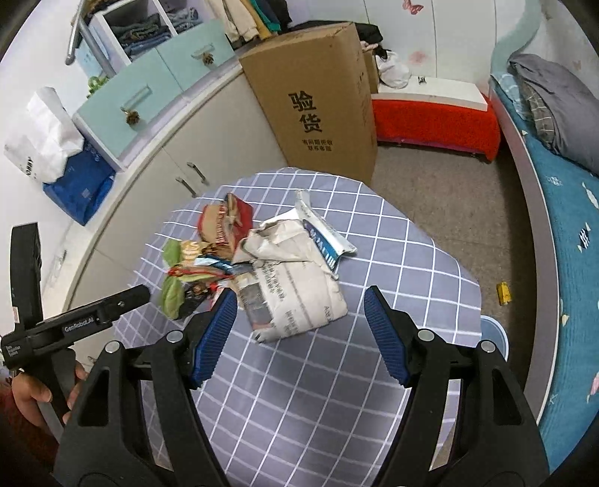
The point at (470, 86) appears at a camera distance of 90.2 centimeters.
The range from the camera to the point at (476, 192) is 98.6 centimeters.
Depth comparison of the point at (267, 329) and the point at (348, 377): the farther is the point at (267, 329).
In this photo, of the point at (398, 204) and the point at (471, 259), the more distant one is the point at (398, 204).
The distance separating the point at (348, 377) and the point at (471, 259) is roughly 95.6 centimeters.
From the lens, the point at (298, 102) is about 87.4 centimeters away.
